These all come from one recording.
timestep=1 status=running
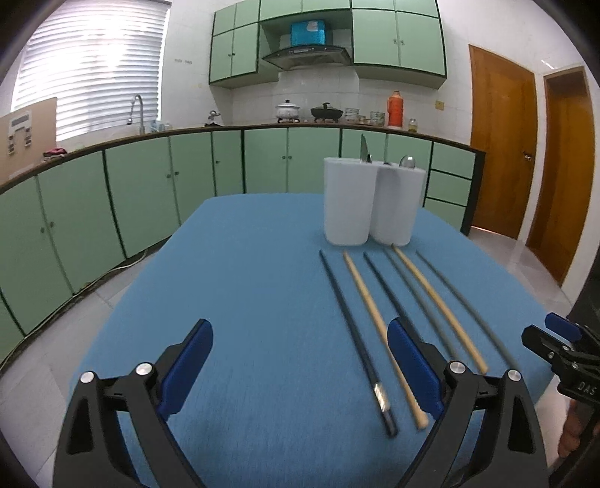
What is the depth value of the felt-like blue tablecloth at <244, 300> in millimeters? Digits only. 226
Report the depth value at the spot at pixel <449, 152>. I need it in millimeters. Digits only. 1331
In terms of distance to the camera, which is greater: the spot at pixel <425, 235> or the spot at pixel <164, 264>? spot at pixel <425, 235>
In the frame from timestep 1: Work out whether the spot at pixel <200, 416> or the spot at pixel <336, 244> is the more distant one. spot at pixel <336, 244>
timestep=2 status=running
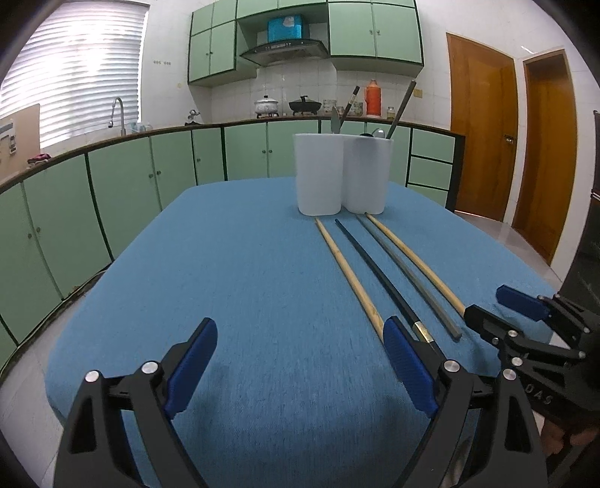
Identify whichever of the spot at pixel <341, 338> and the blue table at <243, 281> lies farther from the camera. blue table at <243, 281>
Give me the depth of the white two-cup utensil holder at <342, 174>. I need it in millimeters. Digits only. 322
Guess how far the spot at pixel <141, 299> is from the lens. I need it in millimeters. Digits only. 173
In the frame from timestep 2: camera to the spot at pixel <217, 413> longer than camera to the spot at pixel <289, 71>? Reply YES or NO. NO.
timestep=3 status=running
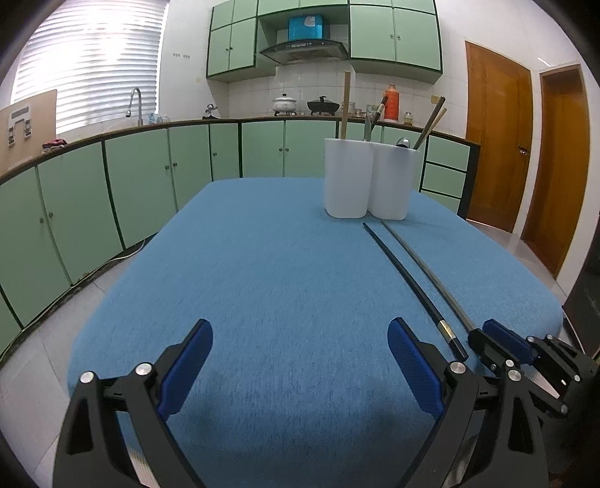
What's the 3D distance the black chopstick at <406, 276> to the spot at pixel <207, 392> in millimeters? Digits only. 204
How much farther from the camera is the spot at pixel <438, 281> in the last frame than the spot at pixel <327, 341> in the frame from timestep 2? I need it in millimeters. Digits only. 67
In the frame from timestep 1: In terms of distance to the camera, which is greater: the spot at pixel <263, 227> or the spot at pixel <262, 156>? spot at pixel <262, 156>
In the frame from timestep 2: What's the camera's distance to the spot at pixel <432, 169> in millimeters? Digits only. 1495
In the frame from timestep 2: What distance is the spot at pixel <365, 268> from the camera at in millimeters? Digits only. 218
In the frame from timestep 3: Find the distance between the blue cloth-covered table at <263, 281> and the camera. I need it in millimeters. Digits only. 210
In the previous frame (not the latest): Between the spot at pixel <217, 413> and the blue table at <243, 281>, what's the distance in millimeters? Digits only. 121
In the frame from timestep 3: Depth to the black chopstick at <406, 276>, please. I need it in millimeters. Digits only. 216
